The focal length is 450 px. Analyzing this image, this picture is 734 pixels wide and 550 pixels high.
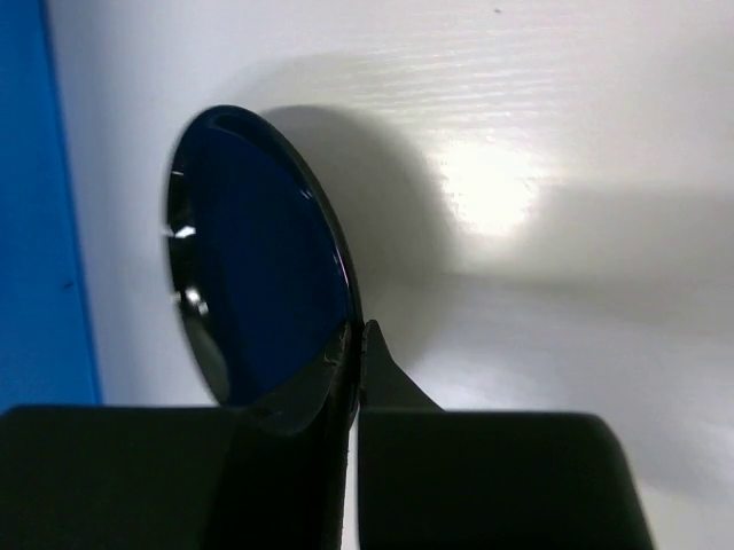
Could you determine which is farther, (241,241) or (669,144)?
(241,241)

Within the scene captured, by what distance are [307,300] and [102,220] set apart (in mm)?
164

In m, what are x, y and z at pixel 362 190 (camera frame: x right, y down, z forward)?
(-0.006, -0.033, 0.185)

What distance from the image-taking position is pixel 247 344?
0.21m

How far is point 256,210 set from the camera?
0.19 meters

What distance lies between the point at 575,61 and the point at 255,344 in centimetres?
17.2

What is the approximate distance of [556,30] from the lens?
14.2 centimetres

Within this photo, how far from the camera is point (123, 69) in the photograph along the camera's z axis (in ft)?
0.76

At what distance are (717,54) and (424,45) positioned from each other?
89mm

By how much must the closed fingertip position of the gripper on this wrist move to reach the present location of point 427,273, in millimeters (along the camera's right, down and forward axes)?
(26, -18, 31)

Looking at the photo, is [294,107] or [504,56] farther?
[294,107]

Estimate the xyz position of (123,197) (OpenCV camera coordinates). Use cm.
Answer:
(-14.4, -4.2, 25.3)

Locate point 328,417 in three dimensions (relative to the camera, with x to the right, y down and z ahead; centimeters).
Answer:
(-0.8, 2.4, 7.4)

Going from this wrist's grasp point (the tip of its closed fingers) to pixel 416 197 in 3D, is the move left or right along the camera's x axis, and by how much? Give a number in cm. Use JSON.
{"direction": "right", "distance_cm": 2.1}

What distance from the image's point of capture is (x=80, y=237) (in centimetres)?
27.8

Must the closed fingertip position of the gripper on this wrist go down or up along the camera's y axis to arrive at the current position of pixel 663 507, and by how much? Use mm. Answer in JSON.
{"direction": "down", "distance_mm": 65}

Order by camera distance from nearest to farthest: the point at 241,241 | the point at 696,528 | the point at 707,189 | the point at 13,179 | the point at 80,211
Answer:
the point at 707,189
the point at 696,528
the point at 241,241
the point at 13,179
the point at 80,211

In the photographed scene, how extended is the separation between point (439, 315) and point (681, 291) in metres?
0.08

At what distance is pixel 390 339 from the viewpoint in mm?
194

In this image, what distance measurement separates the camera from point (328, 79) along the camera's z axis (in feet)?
0.59

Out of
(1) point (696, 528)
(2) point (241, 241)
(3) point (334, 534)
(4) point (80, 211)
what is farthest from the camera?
(4) point (80, 211)

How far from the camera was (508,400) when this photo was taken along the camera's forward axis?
0.18 metres

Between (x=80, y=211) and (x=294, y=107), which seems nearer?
(x=294, y=107)

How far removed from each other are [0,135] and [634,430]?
12.58 inches

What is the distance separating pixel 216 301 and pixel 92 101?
0.450 feet

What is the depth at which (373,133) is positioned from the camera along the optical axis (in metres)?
0.18

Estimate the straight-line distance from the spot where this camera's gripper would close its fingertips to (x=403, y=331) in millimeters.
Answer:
45
